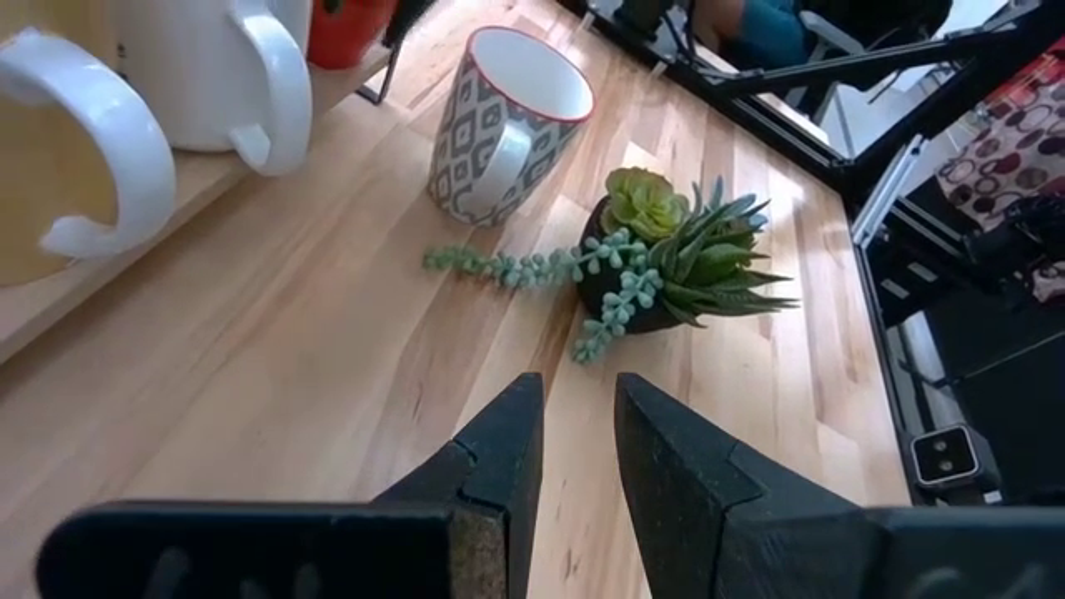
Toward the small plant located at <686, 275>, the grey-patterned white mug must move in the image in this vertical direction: down.
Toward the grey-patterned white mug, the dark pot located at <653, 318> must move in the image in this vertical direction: up.
